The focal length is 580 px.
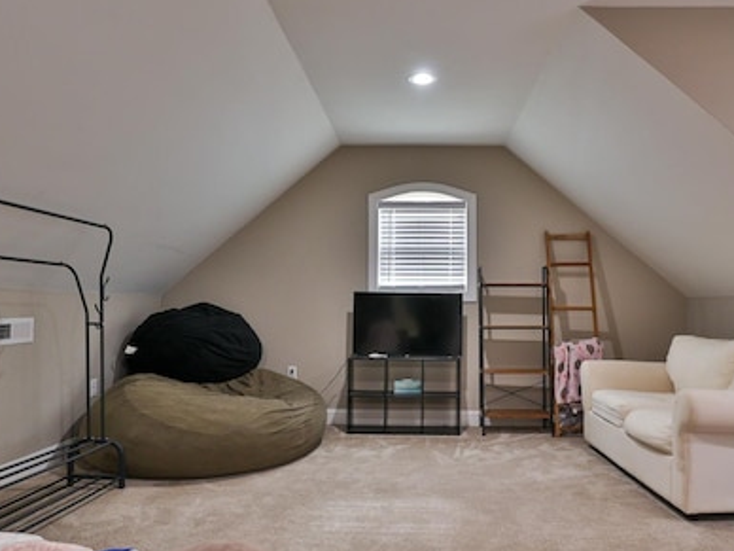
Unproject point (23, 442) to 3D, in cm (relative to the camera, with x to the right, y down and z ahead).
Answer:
(-204, 101, 363)

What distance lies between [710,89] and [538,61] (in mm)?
1010

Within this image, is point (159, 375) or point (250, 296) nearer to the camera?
point (159, 375)

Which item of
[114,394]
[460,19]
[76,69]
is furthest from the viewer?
[114,394]

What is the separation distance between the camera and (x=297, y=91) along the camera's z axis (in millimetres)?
3834

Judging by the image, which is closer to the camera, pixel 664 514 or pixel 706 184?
pixel 664 514

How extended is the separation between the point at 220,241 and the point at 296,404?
1.86 metres

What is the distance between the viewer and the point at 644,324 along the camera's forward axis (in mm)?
4882

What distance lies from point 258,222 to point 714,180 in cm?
366

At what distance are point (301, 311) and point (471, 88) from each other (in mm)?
2434

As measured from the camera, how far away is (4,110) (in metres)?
2.40

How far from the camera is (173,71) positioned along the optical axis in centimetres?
286

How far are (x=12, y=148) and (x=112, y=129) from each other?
1.49 ft

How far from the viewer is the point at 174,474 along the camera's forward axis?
351 cm

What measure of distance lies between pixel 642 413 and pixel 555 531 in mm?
974

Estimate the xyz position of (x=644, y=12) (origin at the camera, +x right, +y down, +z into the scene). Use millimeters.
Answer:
(1367, -1286, 2774)

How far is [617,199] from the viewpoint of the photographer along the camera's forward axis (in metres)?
4.22

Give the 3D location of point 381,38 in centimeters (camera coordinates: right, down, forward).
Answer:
(9, -127, 320)

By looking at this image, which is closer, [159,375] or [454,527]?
[454,527]

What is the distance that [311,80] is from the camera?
3.83m

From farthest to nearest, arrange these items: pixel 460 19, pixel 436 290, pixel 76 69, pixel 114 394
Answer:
pixel 436 290 > pixel 114 394 > pixel 460 19 > pixel 76 69

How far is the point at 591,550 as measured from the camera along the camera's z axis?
231 centimetres

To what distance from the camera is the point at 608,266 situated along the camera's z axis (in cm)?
496
